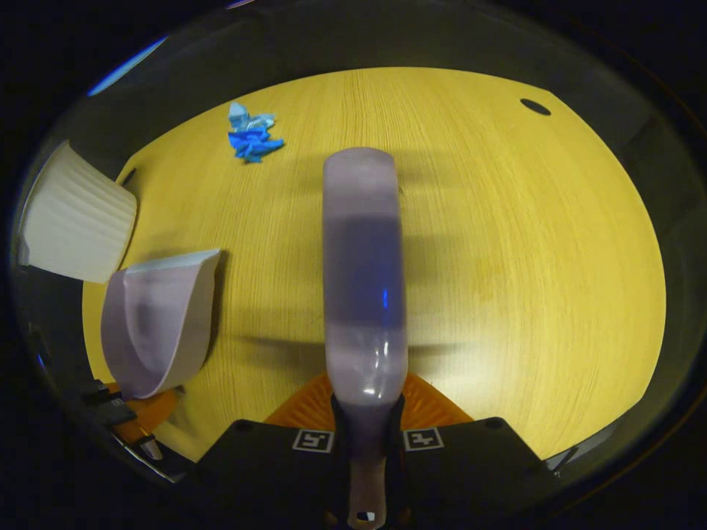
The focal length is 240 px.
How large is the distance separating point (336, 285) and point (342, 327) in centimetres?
2.1

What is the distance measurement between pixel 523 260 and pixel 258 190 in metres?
0.27

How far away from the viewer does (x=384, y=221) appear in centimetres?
10.7

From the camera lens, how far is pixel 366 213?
0.348 ft

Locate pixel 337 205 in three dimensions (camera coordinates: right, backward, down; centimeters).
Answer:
(-0.8, -11.0, -3.3)

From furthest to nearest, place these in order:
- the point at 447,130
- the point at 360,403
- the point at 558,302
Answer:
the point at 447,130, the point at 558,302, the point at 360,403

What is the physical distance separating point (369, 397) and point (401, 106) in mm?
338

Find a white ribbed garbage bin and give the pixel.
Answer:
(74,213)

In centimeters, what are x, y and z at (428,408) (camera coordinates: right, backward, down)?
(3.3, -8.4, 7.3)

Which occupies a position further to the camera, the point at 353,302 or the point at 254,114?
the point at 254,114

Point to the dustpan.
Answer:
(159,320)

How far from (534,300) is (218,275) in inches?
11.25

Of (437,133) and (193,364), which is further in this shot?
(437,133)

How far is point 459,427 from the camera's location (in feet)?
0.19

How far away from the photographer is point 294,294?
18.7cm

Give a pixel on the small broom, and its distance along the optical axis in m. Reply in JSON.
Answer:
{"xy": [361, 279], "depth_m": 0.103}

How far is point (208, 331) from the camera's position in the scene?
159 millimetres

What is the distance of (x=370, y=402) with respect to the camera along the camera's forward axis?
0.09 m

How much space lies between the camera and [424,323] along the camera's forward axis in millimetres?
159

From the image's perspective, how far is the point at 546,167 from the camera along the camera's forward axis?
17.8cm
